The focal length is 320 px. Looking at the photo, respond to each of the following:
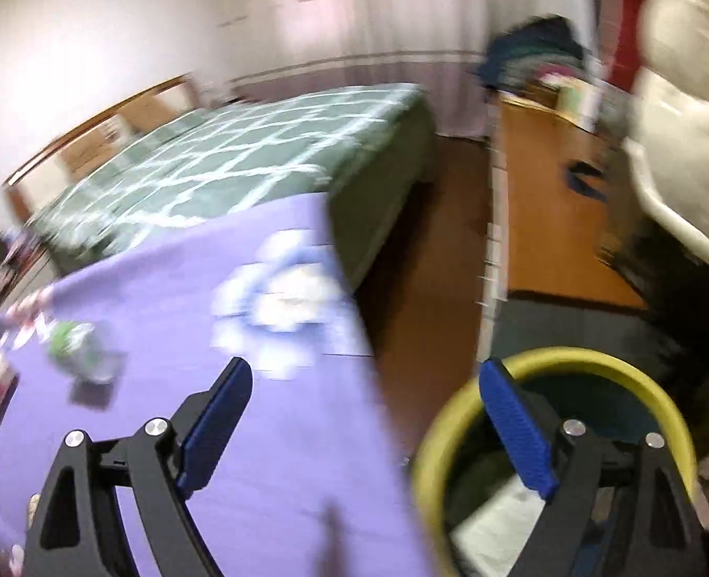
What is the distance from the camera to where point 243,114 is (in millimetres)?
1840

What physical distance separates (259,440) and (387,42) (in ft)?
9.428

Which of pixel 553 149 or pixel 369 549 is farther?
pixel 553 149

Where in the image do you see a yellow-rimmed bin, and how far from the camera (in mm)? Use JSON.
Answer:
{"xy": [430, 458], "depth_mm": 188}

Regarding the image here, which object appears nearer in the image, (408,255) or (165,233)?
(165,233)

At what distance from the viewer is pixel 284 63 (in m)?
2.450

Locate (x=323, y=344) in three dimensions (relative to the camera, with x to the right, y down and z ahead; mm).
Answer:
(-20, 37, 208)

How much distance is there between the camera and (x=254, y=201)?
2.450 ft

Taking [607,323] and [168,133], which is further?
[168,133]

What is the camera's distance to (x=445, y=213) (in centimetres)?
169.7

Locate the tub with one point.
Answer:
(77,348)

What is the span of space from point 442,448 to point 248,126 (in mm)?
1772

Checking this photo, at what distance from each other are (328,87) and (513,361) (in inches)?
117.56

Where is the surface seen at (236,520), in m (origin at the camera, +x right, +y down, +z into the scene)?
(-0.065, 0.128, 0.132)

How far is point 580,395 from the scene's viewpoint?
0.735 ft

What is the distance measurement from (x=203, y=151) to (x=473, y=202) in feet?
4.943

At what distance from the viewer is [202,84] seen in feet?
7.849

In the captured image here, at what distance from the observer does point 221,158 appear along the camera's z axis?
114.6 centimetres

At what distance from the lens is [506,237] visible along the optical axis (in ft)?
1.770
